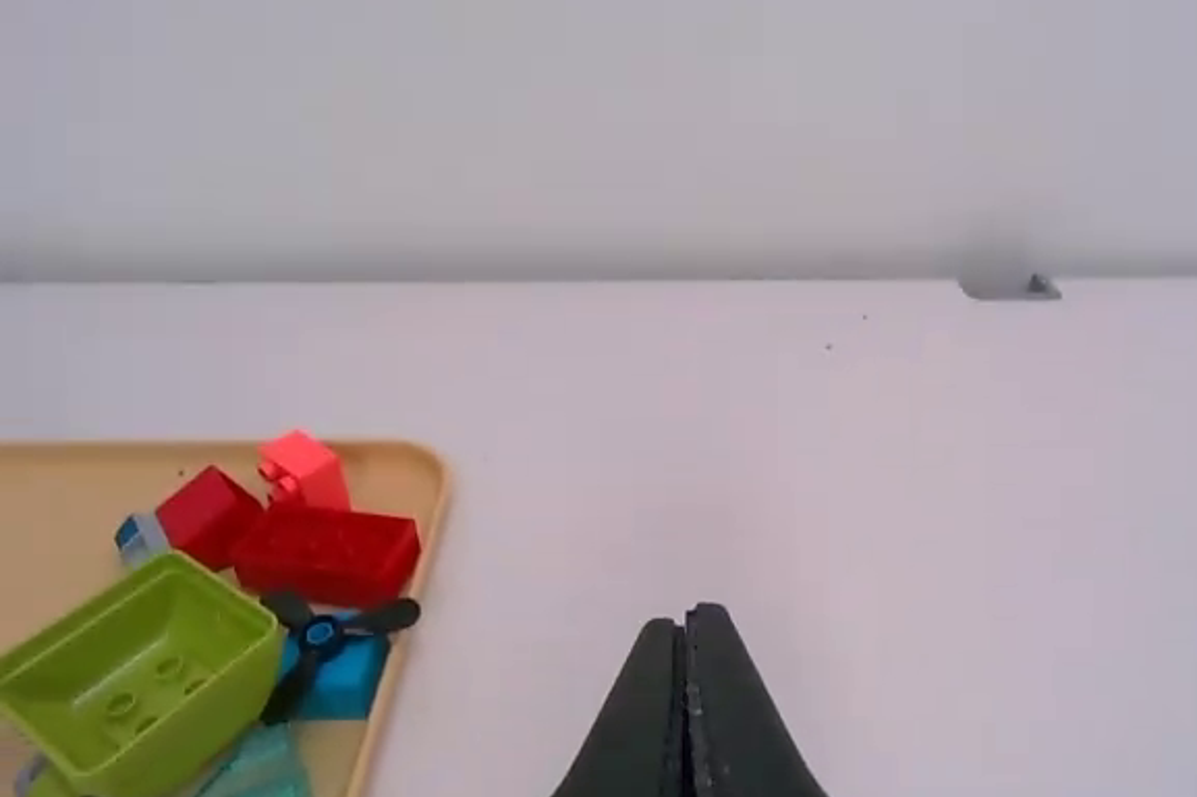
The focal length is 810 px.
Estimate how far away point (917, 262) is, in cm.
60.0
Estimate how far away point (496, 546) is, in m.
0.357
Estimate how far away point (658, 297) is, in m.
0.545
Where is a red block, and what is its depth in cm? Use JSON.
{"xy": [339, 557], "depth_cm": 31.7}
